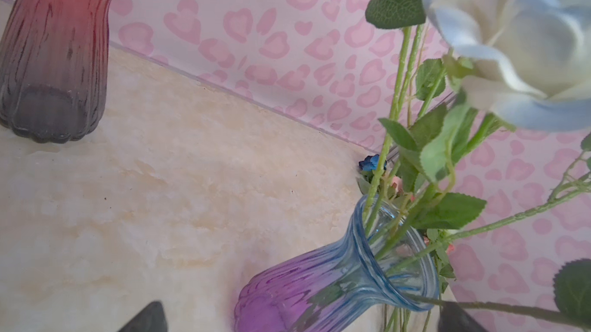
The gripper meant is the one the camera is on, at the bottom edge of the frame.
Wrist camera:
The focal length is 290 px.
How far does the vase at (300, 302) sit to either side of the jaws, in cm? Digits only. Use signs: + is right. 0.3
Along the gripper's pointing direction, how far is the fingertip plane from the vase at (300, 302), in cm? Digits only. 13.5
